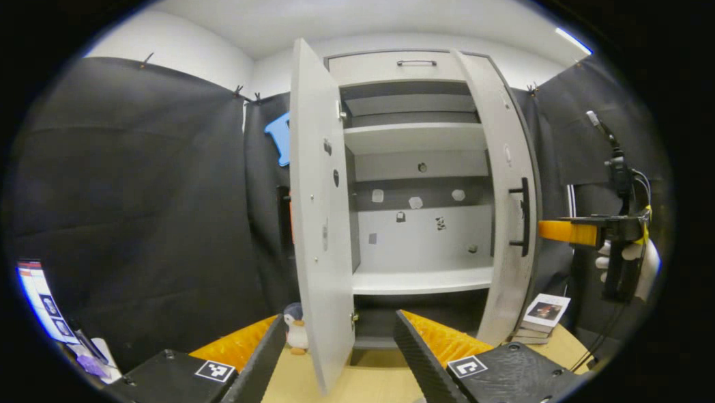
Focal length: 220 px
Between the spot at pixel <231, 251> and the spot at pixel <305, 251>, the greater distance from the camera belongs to the spot at pixel <231, 251>.
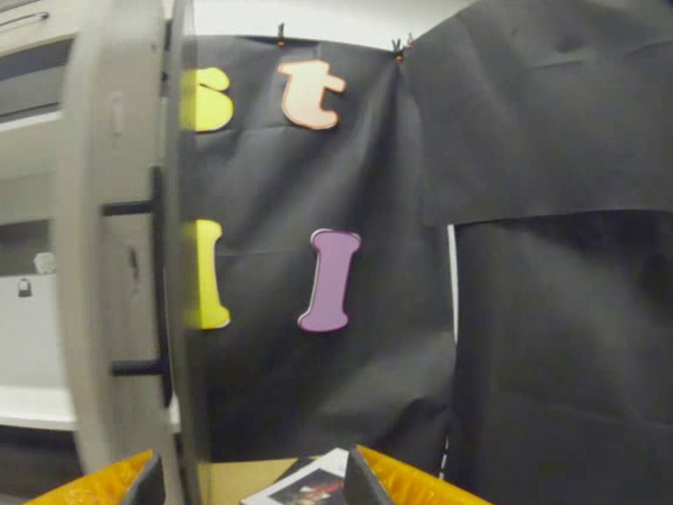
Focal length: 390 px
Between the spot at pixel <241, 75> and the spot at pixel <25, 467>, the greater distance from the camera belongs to the spot at pixel <241, 75>.
